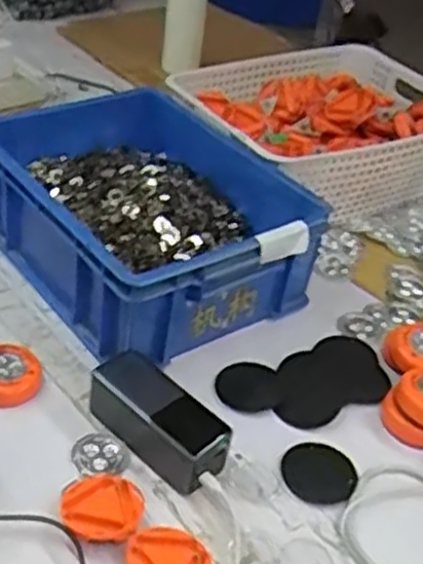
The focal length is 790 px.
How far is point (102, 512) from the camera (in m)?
0.62
